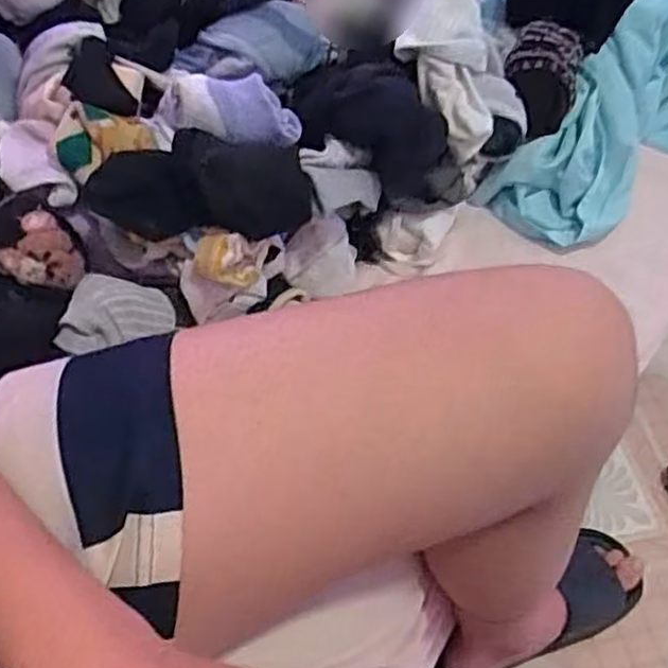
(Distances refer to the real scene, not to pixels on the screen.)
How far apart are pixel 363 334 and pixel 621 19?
1.434ft

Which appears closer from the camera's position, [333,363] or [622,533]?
[333,363]

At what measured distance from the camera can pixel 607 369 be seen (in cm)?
32.9

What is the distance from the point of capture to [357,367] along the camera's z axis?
0.331 m

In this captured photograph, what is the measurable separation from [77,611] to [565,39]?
53.1 centimetres

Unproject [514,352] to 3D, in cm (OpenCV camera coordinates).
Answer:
(7.9, 0.8, 32.1)

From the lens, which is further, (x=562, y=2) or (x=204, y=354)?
(x=562, y=2)

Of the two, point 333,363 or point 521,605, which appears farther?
point 521,605

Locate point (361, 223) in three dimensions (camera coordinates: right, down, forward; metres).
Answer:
(0.022, -0.087, 0.588)

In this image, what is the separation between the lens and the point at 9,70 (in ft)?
1.892

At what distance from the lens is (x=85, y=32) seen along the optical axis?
0.564 m

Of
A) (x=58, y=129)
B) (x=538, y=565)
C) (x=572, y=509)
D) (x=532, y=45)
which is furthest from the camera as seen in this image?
(x=532, y=45)

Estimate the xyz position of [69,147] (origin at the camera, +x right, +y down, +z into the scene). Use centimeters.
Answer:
(-17.5, -12.3, 50.4)

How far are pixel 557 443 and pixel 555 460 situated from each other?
0.011 metres

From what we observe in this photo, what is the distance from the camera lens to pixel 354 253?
585 mm

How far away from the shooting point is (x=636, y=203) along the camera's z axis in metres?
0.668

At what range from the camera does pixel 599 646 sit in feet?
2.542

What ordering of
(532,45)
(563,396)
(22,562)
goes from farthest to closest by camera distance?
(532,45) → (563,396) → (22,562)

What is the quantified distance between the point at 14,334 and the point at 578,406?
0.354 meters

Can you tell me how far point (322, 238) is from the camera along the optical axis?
1.822 feet

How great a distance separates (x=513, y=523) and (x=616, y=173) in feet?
1.116

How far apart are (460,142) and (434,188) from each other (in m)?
0.039

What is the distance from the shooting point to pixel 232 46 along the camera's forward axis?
0.574m
